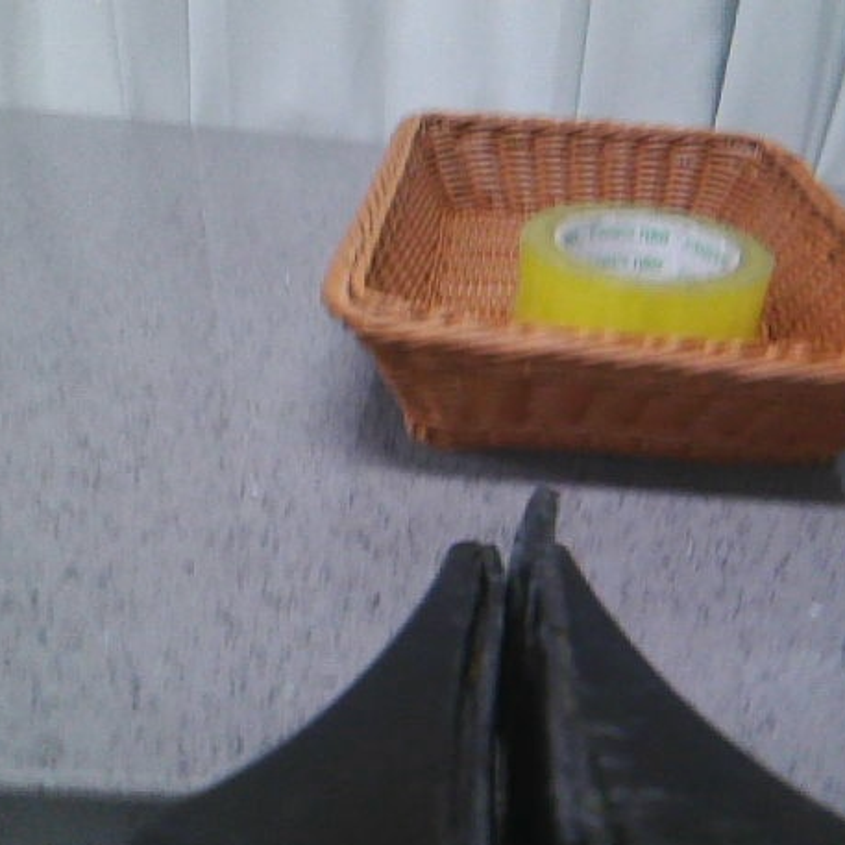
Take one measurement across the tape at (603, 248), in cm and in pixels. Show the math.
Real span ≈ 10.1 cm
Edges: (520, 259), (767, 280)
Apparent span = √((767 - 520)² + (280 - 259)²) = 248 px
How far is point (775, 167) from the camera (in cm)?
54.5
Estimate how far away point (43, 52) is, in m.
0.72
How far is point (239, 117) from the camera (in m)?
0.75
